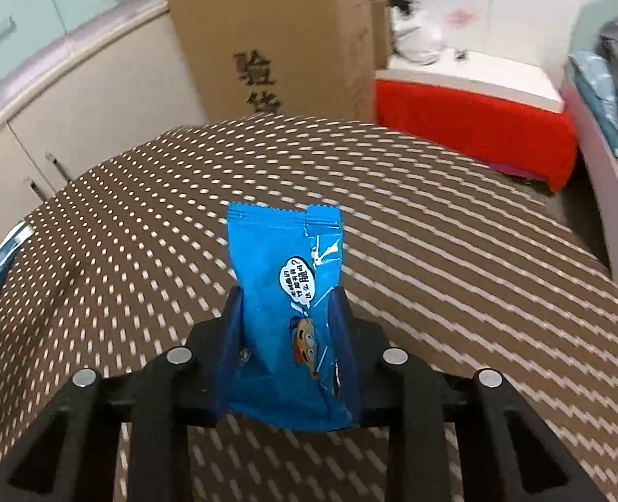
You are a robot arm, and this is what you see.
Input: How far off is point column 120, row 238 from whoever took this picture?
[a] 28mm
[b] 105mm
[c] 205mm
[d] 54mm
Output: [c]
Input: From this vantage point, how far off is point column 40, row 225?
[a] 229mm
[b] 116mm
Output: [a]
Input: Distance from point column 205, row 351 to point column 40, row 225?
[a] 184mm
[b] 413mm
[c] 276mm
Output: [c]
Input: What's the range from the camera to point column 88, row 175?
[a] 261mm
[b] 182mm
[c] 89mm
[d] 127mm
Output: [a]
Input: How far apart, point to point, are point column 205, row 181 and point column 340, row 22?
[a] 560mm
[b] 1003mm
Output: [a]
Input: depth check: point column 451, row 270 beyond point column 340, row 22?
[a] No
[b] Yes
Output: [a]
Input: I'm wondering how far point column 451, row 270 is from point column 120, row 238.
[a] 1079mm
[b] 373mm
[c] 219mm
[d] 634mm
Output: [c]
Input: Compute the depth of point column 205, row 181 in camera coordinates.
[a] 226mm
[b] 402mm
Output: [a]
